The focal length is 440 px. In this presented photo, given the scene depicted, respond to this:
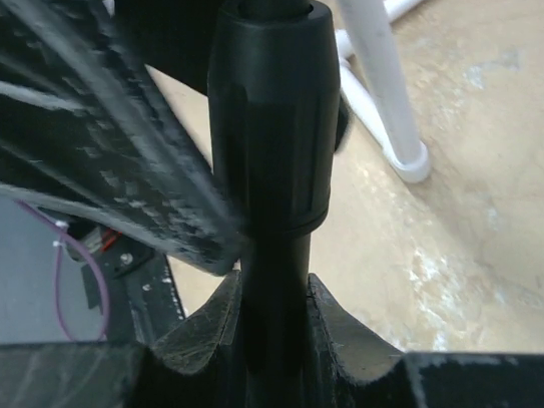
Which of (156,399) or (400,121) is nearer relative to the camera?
(156,399)

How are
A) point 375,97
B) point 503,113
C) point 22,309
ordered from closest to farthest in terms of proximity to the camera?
point 375,97, point 503,113, point 22,309

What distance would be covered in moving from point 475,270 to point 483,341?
0.064m

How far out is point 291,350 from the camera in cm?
7.9

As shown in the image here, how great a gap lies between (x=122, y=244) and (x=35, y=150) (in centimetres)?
52.9

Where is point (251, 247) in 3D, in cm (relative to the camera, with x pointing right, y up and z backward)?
(-0.4, -0.9, -9.1)

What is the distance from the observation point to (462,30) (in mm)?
483

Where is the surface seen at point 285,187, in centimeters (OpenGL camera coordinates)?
(0.2, 0.3, -8.1)

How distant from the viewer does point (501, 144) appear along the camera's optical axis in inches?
16.71

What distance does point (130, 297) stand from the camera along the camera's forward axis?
0.558 m

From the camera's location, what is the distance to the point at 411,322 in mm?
409

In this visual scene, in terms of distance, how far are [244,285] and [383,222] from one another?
36.9 centimetres

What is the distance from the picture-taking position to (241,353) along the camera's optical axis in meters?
0.078

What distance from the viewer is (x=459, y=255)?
40.9 cm

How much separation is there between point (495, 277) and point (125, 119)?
1.320ft

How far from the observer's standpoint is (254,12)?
68mm

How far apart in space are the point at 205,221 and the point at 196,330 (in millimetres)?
29

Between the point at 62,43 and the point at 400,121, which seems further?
the point at 400,121

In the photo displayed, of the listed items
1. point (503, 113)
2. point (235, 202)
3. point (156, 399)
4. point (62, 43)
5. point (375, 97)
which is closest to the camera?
point (156, 399)

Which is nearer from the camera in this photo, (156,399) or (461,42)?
(156,399)

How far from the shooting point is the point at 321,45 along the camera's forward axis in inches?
2.77

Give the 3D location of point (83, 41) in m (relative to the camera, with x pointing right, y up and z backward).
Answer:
(-0.026, 0.022, -0.060)
